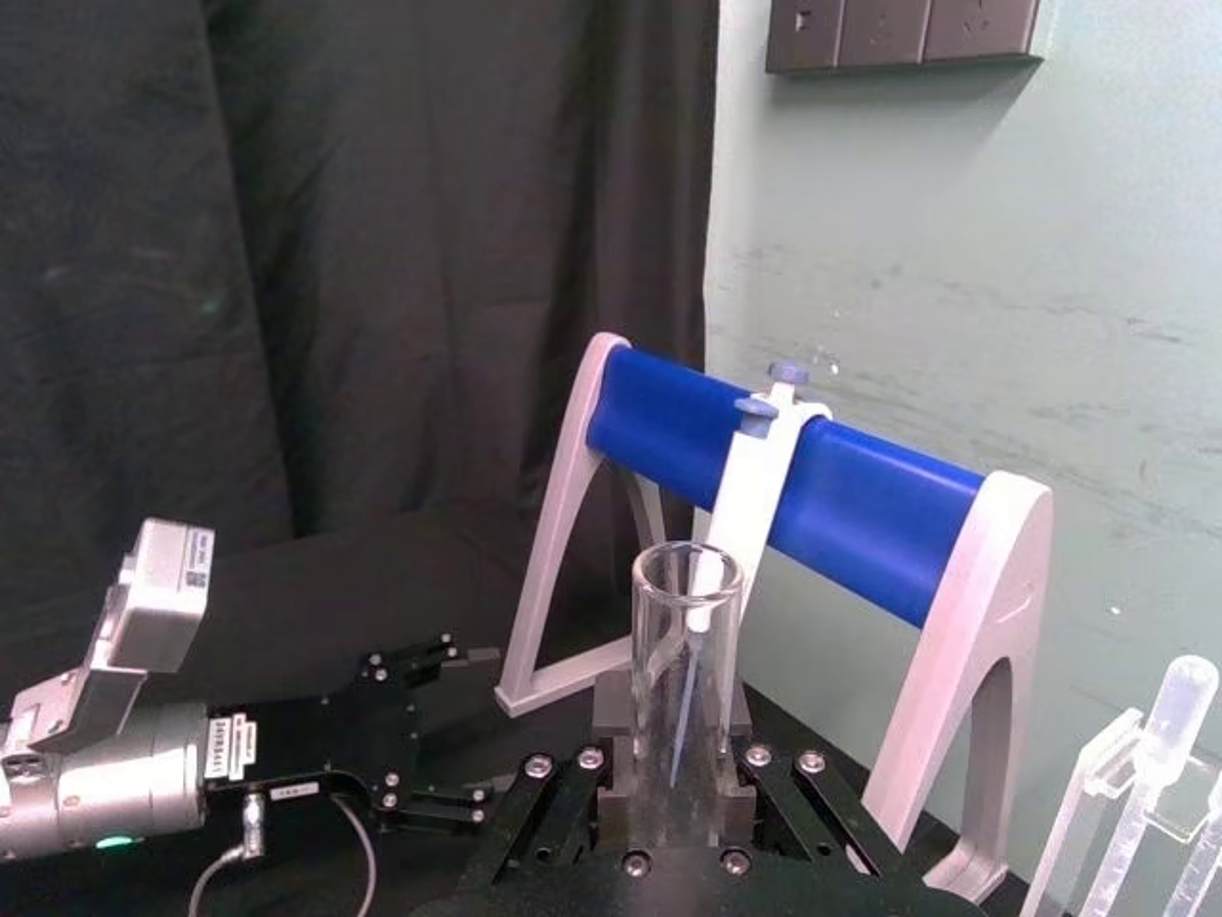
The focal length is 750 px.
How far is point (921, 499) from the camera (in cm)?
32.0
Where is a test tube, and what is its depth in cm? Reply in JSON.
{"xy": [684, 581], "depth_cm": 13.8}
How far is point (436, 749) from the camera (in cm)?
51.5
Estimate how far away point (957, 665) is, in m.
0.297
